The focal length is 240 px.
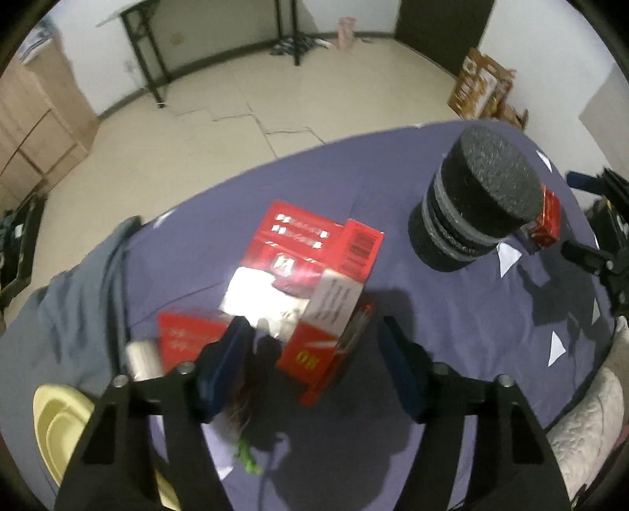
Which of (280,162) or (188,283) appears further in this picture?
(280,162)

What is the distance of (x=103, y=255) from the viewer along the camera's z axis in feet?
0.572

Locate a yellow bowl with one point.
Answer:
(59, 425)

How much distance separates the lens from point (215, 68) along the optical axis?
1.113m

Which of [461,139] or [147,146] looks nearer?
[461,139]

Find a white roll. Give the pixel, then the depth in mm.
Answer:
(144, 358), 128 mm

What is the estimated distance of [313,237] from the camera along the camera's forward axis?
0.164m

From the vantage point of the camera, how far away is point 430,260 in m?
0.177

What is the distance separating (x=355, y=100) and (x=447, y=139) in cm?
93.5

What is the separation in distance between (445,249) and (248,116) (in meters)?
1.036

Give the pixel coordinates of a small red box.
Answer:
[547, 220]

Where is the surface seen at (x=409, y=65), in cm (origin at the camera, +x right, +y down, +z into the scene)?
(67.9, -132.9, 117.2)

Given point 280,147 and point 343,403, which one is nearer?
point 343,403

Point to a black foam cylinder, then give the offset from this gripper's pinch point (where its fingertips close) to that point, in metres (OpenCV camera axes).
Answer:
(480,197), offset (0.090, -0.067, -0.028)

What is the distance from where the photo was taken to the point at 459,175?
0.362ft

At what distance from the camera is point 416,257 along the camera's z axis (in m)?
0.187

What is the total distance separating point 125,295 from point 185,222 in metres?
0.089

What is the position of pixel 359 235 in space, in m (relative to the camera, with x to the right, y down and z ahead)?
(0.026, -0.012, 0.131)

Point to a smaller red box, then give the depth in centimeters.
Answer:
[189, 338], 12.7 centimeters

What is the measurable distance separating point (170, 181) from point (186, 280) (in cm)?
81.4

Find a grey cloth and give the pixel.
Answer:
(79, 283)

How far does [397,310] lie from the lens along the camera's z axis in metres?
0.173

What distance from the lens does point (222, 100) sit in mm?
963
